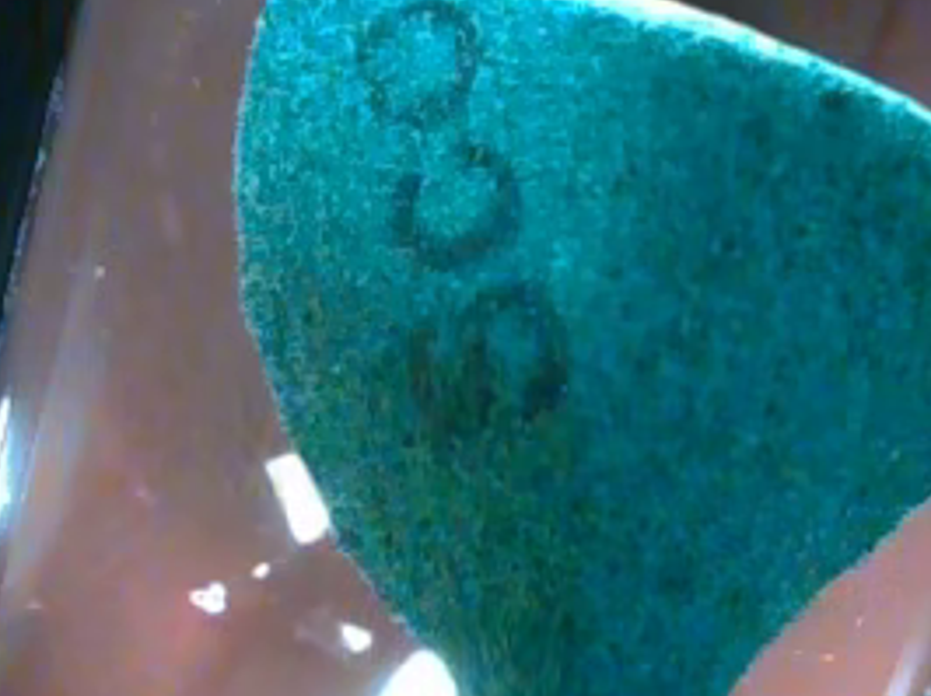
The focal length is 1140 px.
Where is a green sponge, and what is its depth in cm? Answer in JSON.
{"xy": [663, 302], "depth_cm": 6.9}
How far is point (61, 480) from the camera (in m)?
0.194
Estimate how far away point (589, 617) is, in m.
0.073
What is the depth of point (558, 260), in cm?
7.0
